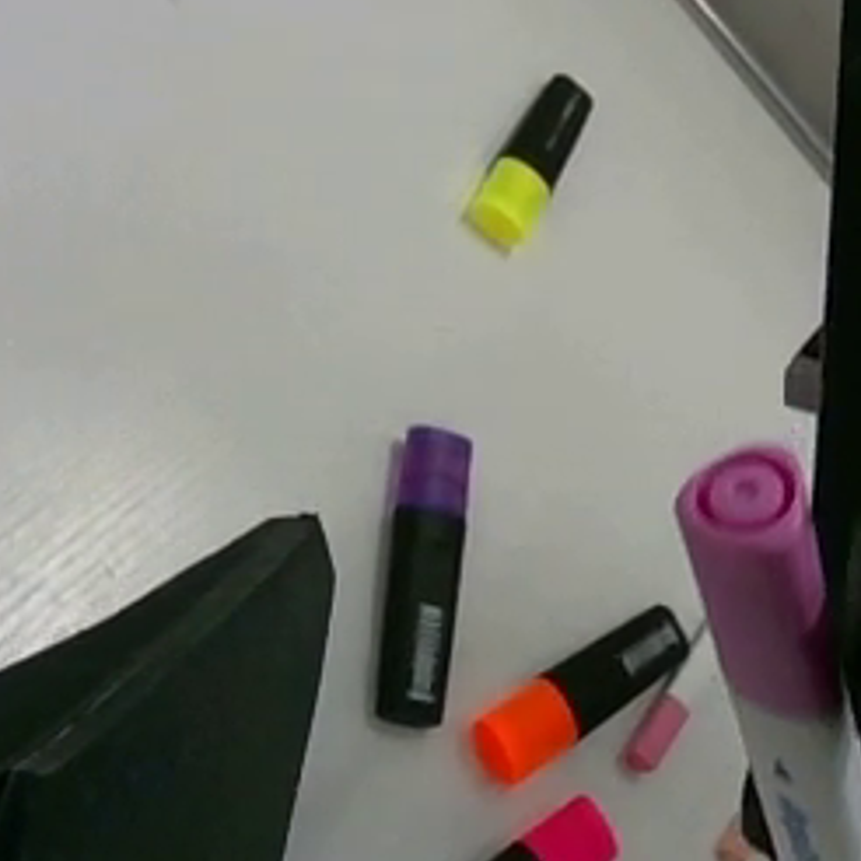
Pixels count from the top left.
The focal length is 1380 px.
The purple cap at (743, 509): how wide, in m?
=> 0.012 meters
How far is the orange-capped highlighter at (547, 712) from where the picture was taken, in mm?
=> 476 millimeters
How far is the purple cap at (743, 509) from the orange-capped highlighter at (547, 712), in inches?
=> 14.3 inches
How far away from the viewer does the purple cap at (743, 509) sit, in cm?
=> 13.1 centimeters
